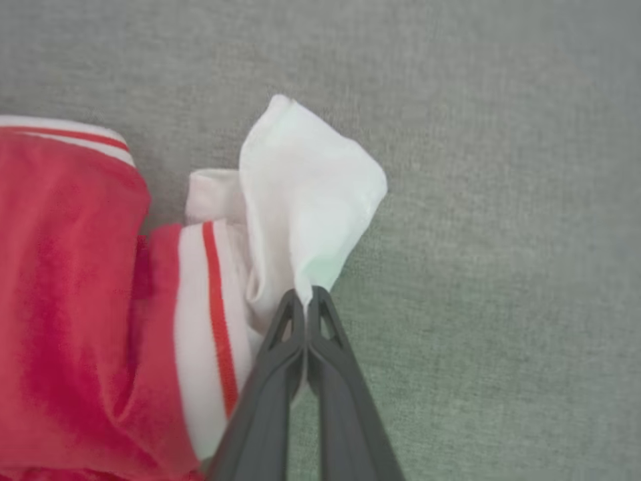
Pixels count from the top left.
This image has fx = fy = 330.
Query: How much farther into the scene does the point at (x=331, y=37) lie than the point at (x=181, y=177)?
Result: 2.0 centimetres
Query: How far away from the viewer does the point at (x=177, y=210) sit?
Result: 12.6 centimetres
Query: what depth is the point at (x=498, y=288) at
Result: 13.5 centimetres
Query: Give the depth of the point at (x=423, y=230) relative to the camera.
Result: 13.5 centimetres
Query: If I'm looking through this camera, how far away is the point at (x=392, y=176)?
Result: 13.8 centimetres
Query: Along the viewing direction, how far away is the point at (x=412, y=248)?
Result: 13.4 centimetres
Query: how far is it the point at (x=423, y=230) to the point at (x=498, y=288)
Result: 3.7 centimetres
